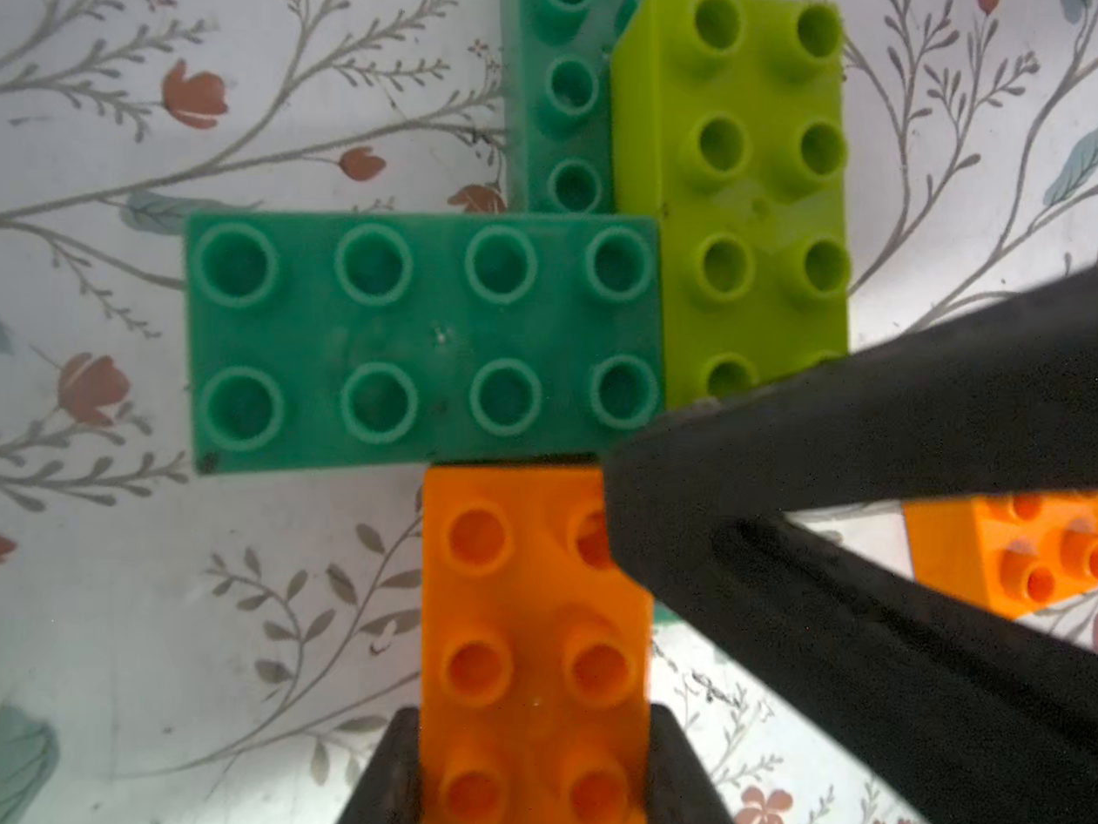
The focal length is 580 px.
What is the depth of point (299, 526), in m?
0.107
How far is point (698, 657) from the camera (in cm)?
12.6
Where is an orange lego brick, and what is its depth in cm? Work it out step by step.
Position in the image: (537, 618)
Edges: (421, 698), (647, 701)
Size in pixels = √((647 − 421)² + (701 − 698)²) = 226 px
True size ≈ 2.9 cm
Depth = focal length × true size / size in pixels = 580 × 2.9 / 226 = 7.4 cm
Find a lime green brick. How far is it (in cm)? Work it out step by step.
Position in the image: (723, 64)
Edges: (618, 198), (842, 192)
Size in pixels = √((842 − 618)² + (198 − 192)²) = 224 px
True size ≈ 3.2 cm
Depth = focal length × true size / size in pixels = 580 × 3.2 / 224 = 8.3 cm
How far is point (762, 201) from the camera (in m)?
0.081
